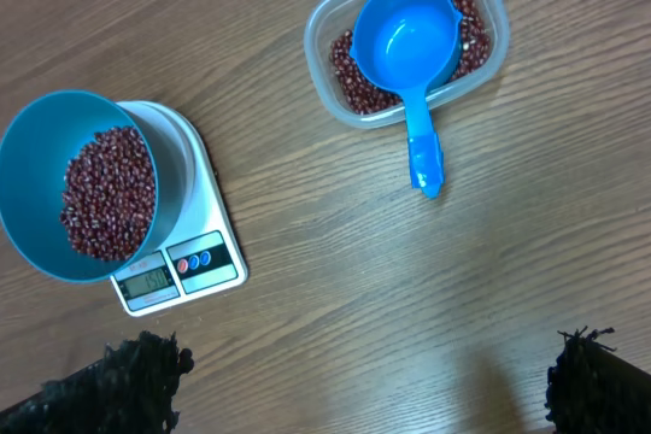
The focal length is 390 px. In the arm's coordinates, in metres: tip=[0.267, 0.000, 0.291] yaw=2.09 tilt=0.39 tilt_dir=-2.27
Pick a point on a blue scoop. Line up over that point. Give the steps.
Blue scoop: pixel (404, 52)
Where the gripper would land: (415, 232)
Error right in the image ≈ -0.010 m
Error up in the image ≈ 0.166 m
Image right, in the arm's axes = (cos(yaw), sin(yaw)) = (cos(2.09), sin(2.09)) = (-0.496, 0.868)
Image up, in the arm's axes = (-sin(yaw), cos(yaw)) = (-0.868, -0.496)
Move = error right × image right + error up × image up = -0.010 × (-0.496, 0.868) + 0.166 × (-0.868, -0.496) = (-0.139, -0.091) m
Goal = tip + move = (0.267, 0.000) + (-0.139, -0.091) = (0.128, -0.091) m
Length of the move = √((-0.139)² + (-0.091)²) = 0.166 m
Lined up to begin with (within 0.02 m)? 0.166 ≥ 0.02, so no
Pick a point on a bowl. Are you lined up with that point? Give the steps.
Bowl: pixel (56, 125)
Where the gripper would land: (415, 232)
Error right in the image ≈ -0.337 m
Error up in the image ≈ 0.102 m
Image right, in the arm's axes = (cos(yaw), sin(yaw)) = (cos(2.09), sin(2.09)) = (-0.496, 0.868)
Image up, in the arm's axes = (-sin(yaw), cos(yaw)) = (-0.868, -0.496)
Move = error right × image right + error up × image up = -0.337 × (-0.496, 0.868) + 0.102 × (-0.868, -0.496) = (0.079, -0.343) m
Goal = tip + move = (0.267, 0.000) + (0.079, -0.343) = (0.346, -0.343) m
Length of the move = √(0.079² + (-0.343)²) = 0.352 m
Lined up (within 0.02 m)? 0.352 ≥ 0.02, so no
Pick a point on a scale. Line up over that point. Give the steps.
Scale: pixel (195, 267)
Where the gripper would land: (415, 232)
Error right in the image ≈ -0.232 m
Error up in the image ≈ -0.040 m
Image right, in the arm's axes = (cos(yaw), sin(yaw)) = (cos(2.09), sin(2.09)) = (-0.496, 0.868)
Image up, in the arm's axes = (-sin(yaw), cos(yaw)) = (-0.868, -0.496)
Move = error right × image right + error up × image up = -0.232 × (-0.496, 0.868) + (-0.040) × (-0.868, -0.496) = (0.150, -0.182) m
Goal = tip + move = (0.267, 0.000) + (0.150, -0.182) = (0.417, -0.182) m
Length of the move = √(0.150² + (-0.182)²) = 0.236 m
Lined up to begin with (within 0.02 m)? 0.236 ≥ 0.02, so no
